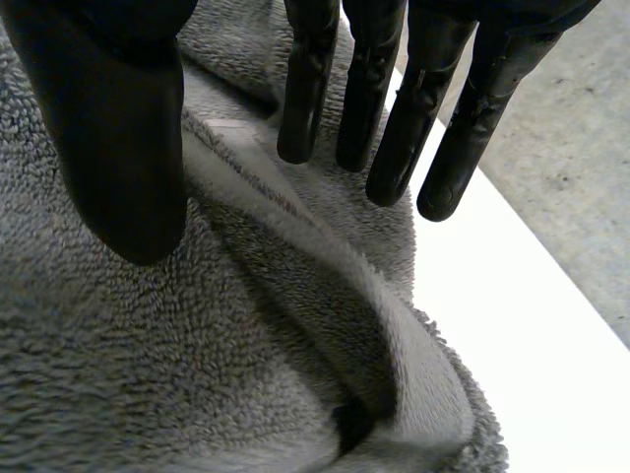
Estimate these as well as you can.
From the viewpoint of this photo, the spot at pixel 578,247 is 0.528 metres away.
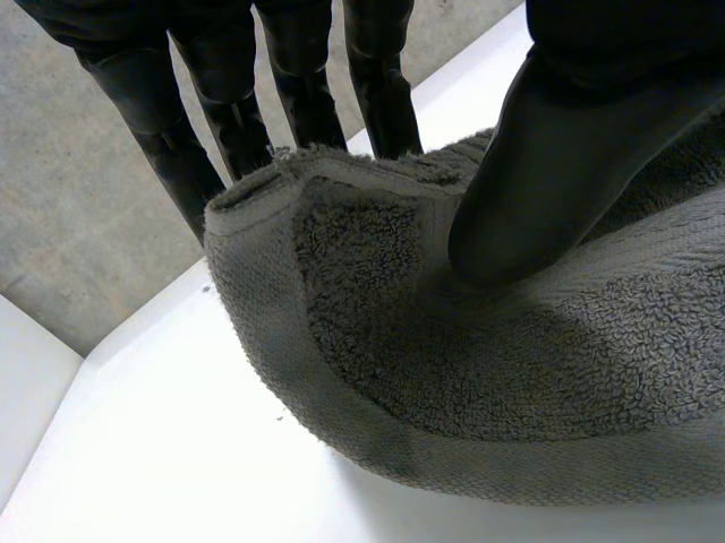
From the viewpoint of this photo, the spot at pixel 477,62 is 0.605 metres away.
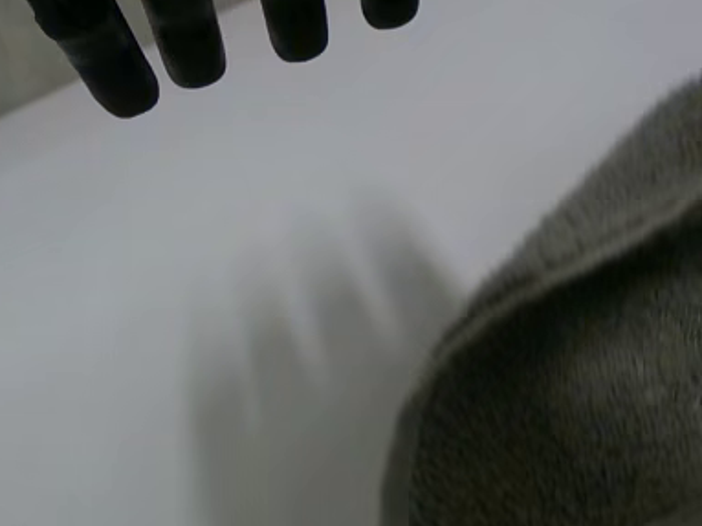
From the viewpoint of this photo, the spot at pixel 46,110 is 0.607 metres away.
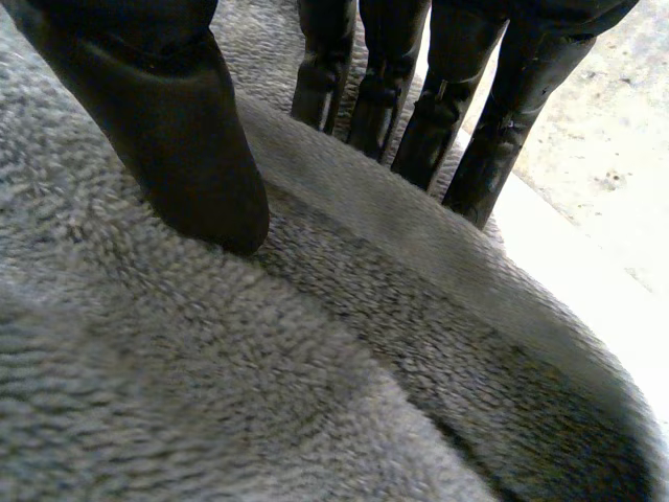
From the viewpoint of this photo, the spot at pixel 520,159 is 0.587 metres away.
